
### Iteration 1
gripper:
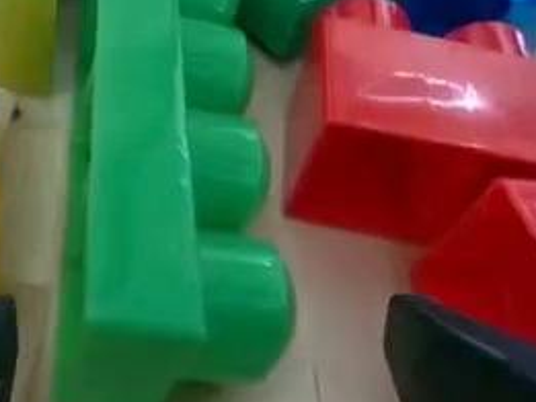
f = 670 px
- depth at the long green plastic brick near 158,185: 10.6 cm

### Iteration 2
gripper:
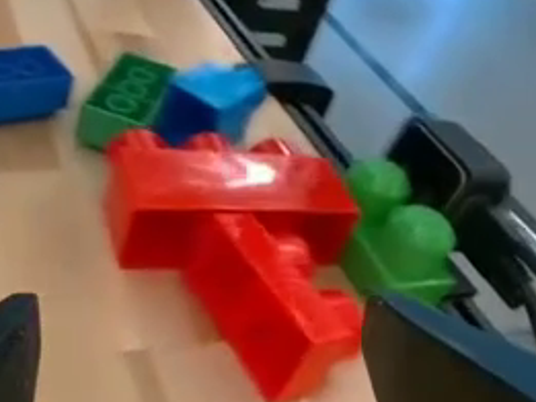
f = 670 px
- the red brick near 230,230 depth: 24.1 cm
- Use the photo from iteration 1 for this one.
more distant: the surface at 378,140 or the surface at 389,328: The surface at 378,140
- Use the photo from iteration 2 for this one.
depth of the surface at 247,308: 23.4 cm

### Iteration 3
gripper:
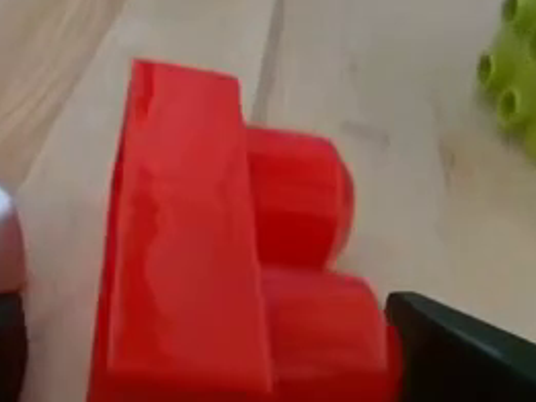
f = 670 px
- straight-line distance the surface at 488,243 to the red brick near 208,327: 7.9 cm
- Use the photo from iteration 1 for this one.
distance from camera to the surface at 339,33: 15.7 cm
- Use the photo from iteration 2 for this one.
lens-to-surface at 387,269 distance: 27.7 cm
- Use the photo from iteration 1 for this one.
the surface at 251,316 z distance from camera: 10.6 cm
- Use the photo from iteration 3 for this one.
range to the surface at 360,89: 17.0 cm
